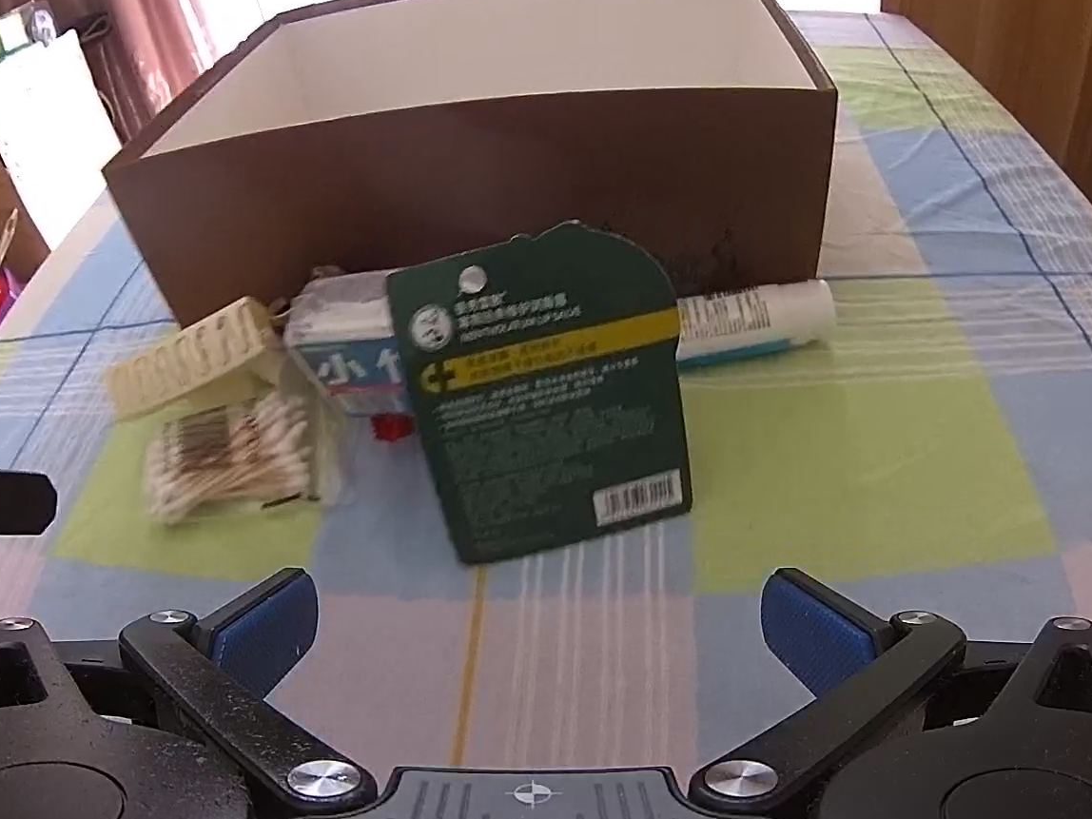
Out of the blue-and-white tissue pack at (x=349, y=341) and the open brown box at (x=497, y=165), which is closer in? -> The blue-and-white tissue pack is closer to the camera.
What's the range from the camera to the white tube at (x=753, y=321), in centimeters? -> About 29.2 centimeters from the camera.
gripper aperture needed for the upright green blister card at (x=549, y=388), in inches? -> I'd estimate 3.5 inches.
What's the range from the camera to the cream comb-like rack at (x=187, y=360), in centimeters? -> Looks like 29.5 centimeters.
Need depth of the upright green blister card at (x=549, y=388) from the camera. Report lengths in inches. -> Estimated at 9.2 inches.
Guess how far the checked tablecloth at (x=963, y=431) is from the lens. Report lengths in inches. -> That's 10.3 inches.
